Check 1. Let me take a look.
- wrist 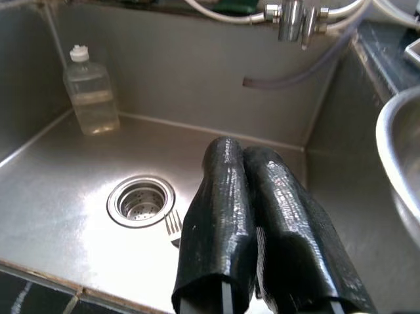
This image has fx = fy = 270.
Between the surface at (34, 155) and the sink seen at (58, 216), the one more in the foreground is the sink seen at (58, 216).
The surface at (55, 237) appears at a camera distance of 37.1 cm.
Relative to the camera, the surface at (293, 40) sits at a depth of 28.9 cm.
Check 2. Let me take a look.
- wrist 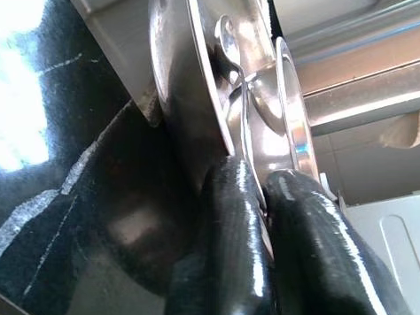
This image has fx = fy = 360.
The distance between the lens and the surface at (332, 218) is 6.8 cm.
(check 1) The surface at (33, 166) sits 46.3 cm from the camera.
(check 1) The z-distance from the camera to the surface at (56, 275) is 33.1 cm.
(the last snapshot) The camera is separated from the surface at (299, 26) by 42.4 cm.
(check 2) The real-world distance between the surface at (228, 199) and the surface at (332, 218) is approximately 2.0 cm.
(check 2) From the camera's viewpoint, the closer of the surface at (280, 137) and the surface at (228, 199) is the surface at (228, 199).
